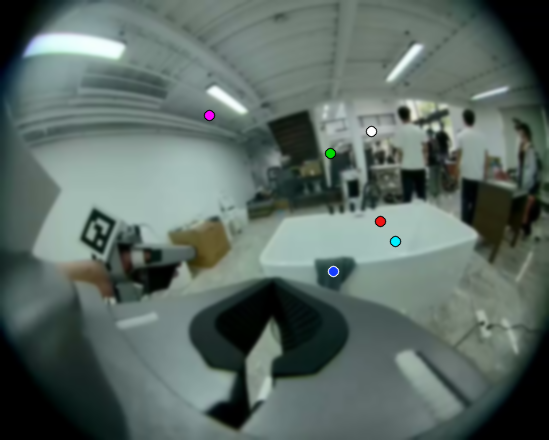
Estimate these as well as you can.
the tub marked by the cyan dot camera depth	0.9 m
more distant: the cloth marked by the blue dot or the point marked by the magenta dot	the point marked by the magenta dot
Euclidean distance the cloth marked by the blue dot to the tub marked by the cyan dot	0.9 m
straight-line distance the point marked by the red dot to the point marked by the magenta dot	3.6 m
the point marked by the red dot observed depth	0.9 m
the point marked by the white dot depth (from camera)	5.4 m
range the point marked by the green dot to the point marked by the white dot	5.3 m
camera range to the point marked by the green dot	3.1 m
